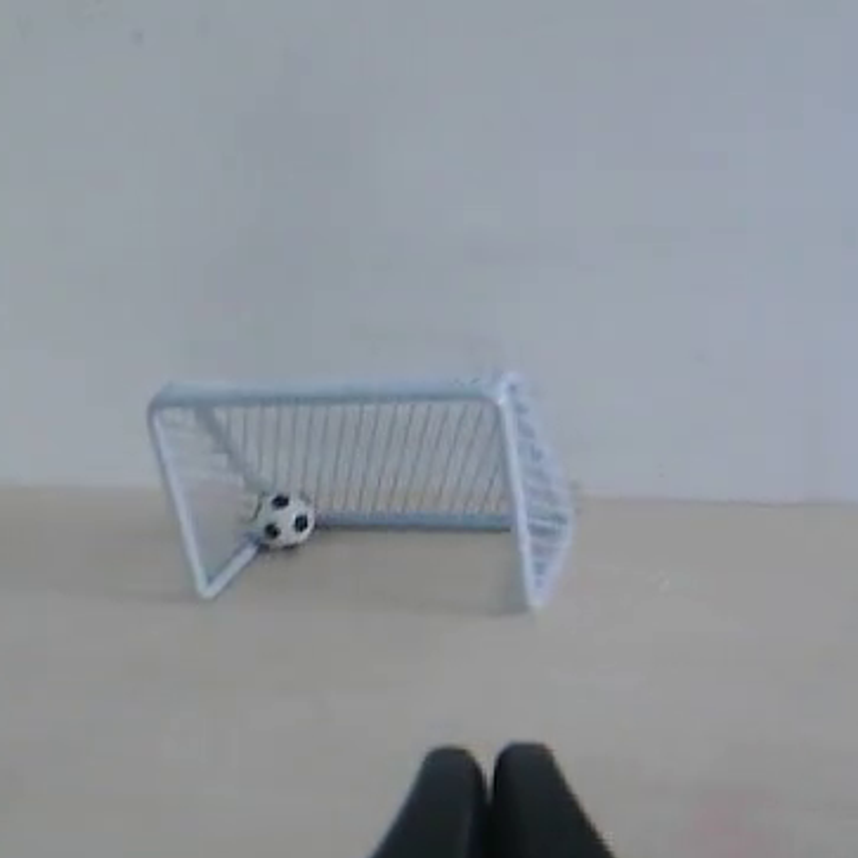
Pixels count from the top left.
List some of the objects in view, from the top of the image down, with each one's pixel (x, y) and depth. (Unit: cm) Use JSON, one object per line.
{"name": "white toy soccer goal", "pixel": [462, 455], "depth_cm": 68.6}
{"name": "black and white ball", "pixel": [280, 521], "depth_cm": 70.3}

